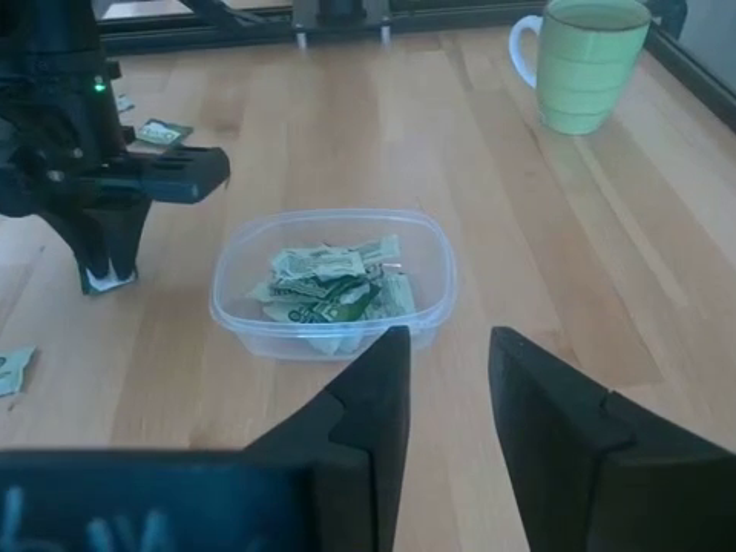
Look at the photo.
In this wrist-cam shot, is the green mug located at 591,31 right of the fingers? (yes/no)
yes

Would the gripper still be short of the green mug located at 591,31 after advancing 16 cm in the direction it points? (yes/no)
yes

